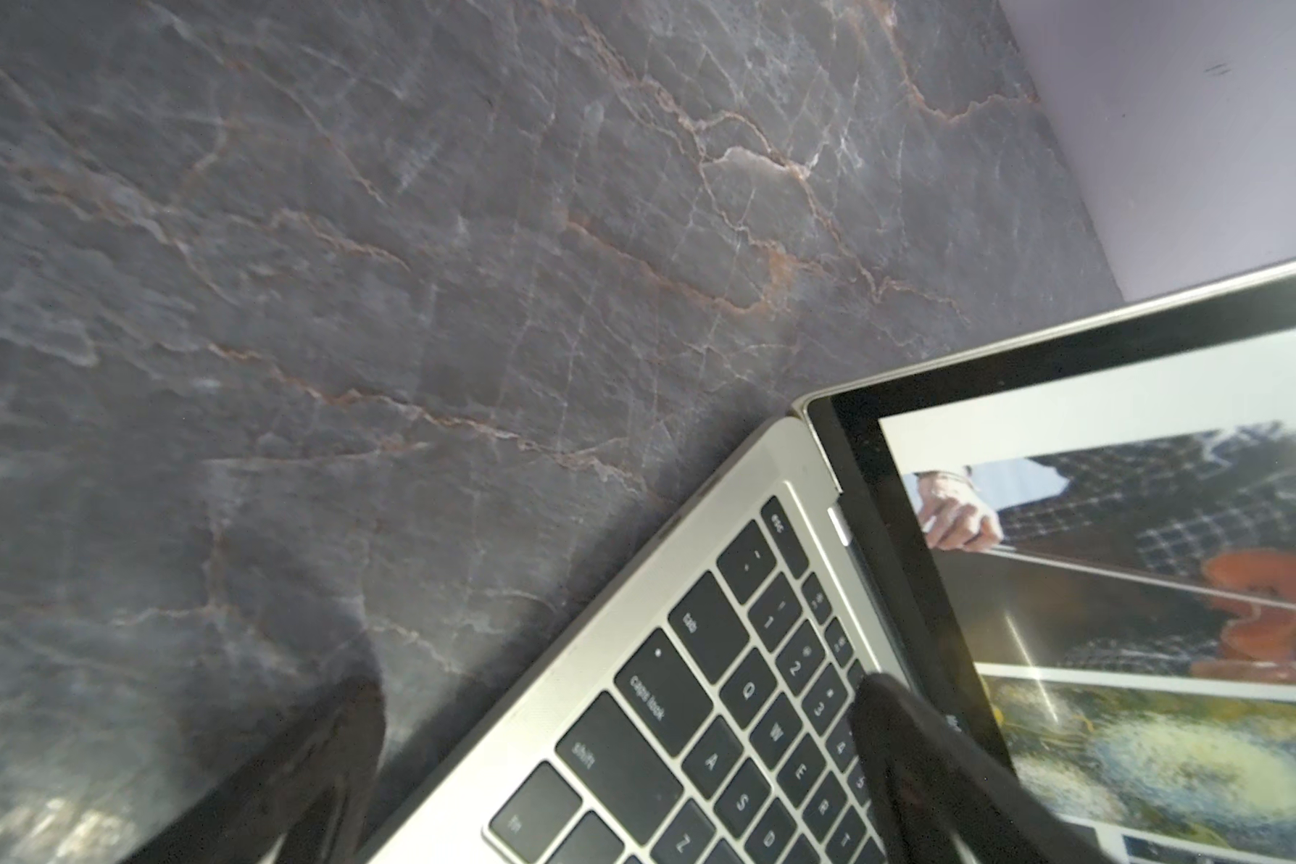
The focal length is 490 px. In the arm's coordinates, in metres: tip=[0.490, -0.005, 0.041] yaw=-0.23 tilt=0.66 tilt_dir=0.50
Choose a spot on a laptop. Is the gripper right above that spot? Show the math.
Laptop: at (1008, 523)
Going straight down, the gripper lands at: (572, 668)
Offset right in the image ≈ 0.108 m
Offset up in the image ≈ 0.024 m
Image right, in the arm's axes = (cos(yaw), sin(yaw)) = (cos(-0.23), sin(-0.23)) = (0.974, -0.228)
Image up, in the arm's axes = (-sin(yaw), cos(yaw)) = (0.228, 0.974)
Move = offset right · image right + offset up · image up = 0.108 · (0.974, -0.228) + 0.024 · (0.228, 0.974) = (0.111, -0.001) m
New position = tip + move = (0.490, -0.005) + (0.111, -0.001) = (0.601, -0.006) m
Length of the move = √(0.111² + (-0.001)²) = 0.111 m
Lined up (within 0.02 m)? 0.111 ≥ 0.02, so no
